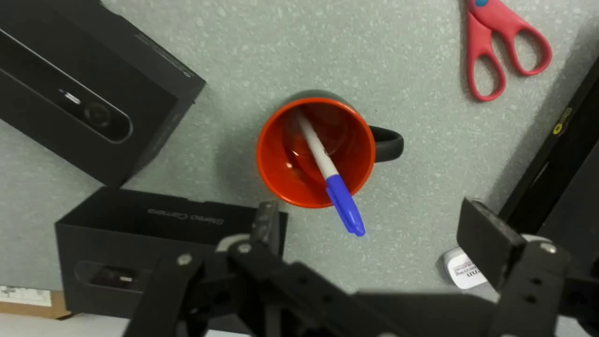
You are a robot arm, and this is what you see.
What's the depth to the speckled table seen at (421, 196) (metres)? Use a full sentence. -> Relative to the camera, the speckled table seen at (421, 196) sits at a depth of 0.364 metres.
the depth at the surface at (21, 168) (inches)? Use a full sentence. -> The z-distance from the camera to the surface at (21, 168) is 14.5 inches.
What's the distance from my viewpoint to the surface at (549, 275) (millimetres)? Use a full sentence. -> The surface at (549, 275) lies at roughly 93 millimetres from the camera.
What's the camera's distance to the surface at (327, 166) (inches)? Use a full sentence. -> The range from the camera to the surface at (327, 166) is 10.5 inches.
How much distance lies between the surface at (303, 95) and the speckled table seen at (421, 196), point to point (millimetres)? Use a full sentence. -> distance from the surface at (303, 95) to the speckled table seen at (421, 196) is roughly 172 millimetres
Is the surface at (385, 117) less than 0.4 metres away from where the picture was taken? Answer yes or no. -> yes
